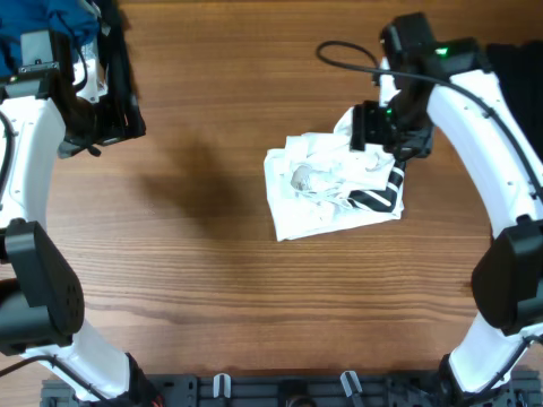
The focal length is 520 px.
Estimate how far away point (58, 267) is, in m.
0.47
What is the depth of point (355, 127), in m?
0.74
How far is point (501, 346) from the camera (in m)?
0.55
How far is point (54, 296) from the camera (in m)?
0.46
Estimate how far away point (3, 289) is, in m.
0.47
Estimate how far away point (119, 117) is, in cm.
75.1
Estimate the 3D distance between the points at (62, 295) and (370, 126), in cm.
45.4
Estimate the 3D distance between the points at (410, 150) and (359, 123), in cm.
8.2
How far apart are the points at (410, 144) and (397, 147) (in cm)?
1.8
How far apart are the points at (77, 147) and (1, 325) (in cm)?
35.3
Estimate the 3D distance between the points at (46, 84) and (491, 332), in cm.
55.0
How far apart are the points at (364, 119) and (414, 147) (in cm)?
8.0
